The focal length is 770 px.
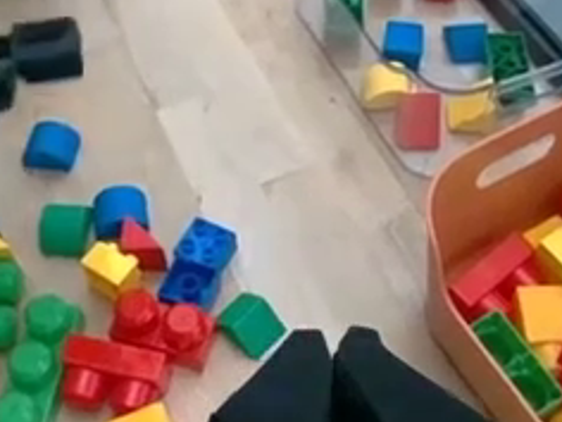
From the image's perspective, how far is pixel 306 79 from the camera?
0.627m

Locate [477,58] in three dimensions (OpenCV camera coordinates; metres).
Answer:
(0.158, -0.123, 0.631)

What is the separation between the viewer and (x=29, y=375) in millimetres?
447

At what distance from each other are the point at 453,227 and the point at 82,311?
24.2 cm

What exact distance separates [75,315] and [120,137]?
165mm

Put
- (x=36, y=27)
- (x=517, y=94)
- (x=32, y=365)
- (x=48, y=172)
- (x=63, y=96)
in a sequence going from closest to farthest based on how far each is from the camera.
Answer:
(x=36, y=27)
(x=32, y=365)
(x=517, y=94)
(x=48, y=172)
(x=63, y=96)

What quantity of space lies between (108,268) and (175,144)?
134 mm

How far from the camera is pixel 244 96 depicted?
0.617 meters

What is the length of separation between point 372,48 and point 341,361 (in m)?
0.503

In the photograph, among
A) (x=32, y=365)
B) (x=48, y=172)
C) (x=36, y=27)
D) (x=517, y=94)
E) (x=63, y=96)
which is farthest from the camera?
(x=63, y=96)

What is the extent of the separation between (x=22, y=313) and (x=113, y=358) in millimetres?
88

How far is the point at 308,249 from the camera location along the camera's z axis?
0.537 metres

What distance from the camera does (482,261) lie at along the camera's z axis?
0.496 meters

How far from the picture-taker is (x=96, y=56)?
2.107 ft

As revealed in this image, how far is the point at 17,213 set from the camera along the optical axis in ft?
1.810

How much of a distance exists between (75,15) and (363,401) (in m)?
0.646

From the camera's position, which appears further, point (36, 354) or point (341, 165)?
point (341, 165)

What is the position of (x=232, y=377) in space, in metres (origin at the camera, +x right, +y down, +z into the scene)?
(-0.032, 0.105, 0.485)

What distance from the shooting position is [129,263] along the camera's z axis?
496mm

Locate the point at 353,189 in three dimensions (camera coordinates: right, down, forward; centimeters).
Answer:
(5.2, -1.5, 56.7)

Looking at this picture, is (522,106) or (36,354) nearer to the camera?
(36,354)

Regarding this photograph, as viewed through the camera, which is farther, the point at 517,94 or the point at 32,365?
the point at 517,94

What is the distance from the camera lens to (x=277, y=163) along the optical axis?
22.84 inches
